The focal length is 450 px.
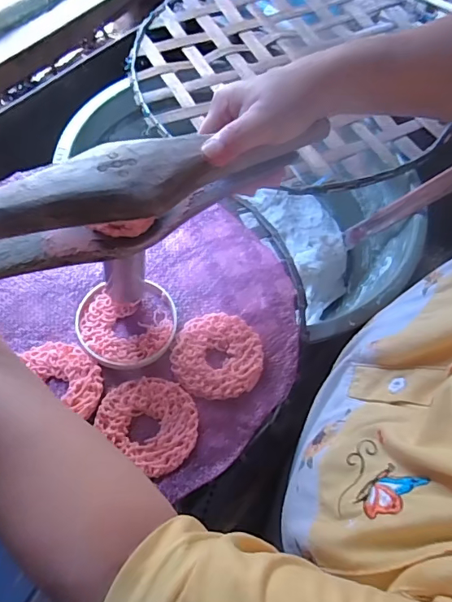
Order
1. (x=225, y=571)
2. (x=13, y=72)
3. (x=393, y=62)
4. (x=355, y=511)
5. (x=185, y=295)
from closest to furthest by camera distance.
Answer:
(x=225, y=571) → (x=355, y=511) → (x=393, y=62) → (x=185, y=295) → (x=13, y=72)

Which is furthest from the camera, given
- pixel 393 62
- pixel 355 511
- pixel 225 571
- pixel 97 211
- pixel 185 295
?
pixel 185 295

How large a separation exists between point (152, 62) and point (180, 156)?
1.210ft

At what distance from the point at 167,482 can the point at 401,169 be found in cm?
42.5

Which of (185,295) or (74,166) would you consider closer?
(74,166)

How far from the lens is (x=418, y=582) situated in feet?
0.60

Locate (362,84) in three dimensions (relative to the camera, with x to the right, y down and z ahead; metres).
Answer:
(0.097, -0.154, 0.339)

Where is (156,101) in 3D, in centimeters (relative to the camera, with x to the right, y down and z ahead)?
(-8.6, -24.3, 56.0)

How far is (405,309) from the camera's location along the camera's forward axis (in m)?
0.35

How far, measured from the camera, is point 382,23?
66.4 centimetres

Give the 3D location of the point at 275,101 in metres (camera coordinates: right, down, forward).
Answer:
(0.033, -0.134, 0.315)

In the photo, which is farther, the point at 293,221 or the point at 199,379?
the point at 293,221

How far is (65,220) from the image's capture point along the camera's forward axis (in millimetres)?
272

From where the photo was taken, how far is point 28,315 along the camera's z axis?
0.39 m

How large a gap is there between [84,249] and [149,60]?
0.40 m

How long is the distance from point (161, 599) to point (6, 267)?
21.1 centimetres

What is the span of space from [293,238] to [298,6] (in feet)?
1.10

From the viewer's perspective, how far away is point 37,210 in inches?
10.39

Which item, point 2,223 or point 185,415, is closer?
point 2,223

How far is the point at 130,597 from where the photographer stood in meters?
0.19

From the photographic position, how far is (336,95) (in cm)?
33.9

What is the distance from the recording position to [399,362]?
0.31m

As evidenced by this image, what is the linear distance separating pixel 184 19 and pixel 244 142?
44.2 cm
